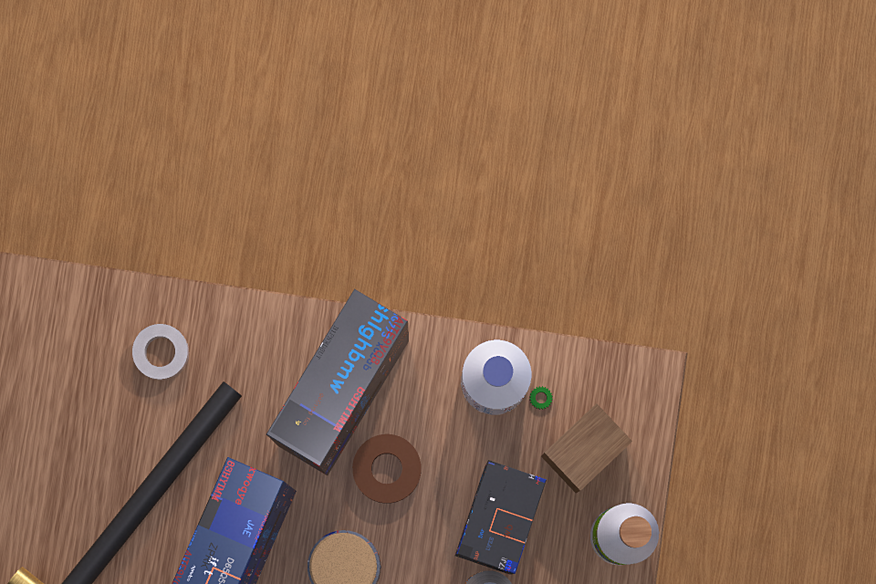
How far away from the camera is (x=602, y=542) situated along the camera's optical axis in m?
2.753

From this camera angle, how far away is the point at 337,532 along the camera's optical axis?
2.795 metres

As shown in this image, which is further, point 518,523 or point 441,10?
point 441,10

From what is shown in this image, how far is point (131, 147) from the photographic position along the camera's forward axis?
3.656 m

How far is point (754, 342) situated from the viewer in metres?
3.634

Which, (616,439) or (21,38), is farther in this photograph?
(21,38)

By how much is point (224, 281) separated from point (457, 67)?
16.37 inches

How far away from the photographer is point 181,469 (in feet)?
9.458

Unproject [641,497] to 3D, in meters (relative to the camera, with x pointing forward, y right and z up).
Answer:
(2.902, 0.211, -0.214)

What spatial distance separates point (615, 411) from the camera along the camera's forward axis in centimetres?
291.1

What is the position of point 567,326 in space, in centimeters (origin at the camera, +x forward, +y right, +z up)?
(363.5, 16.8, -4.5)

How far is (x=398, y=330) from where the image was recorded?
269.2 centimetres

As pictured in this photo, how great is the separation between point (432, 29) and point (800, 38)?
0.486 meters

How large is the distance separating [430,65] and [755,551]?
76.3cm

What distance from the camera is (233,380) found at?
9.553 ft

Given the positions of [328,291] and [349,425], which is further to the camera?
[328,291]

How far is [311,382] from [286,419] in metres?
0.043
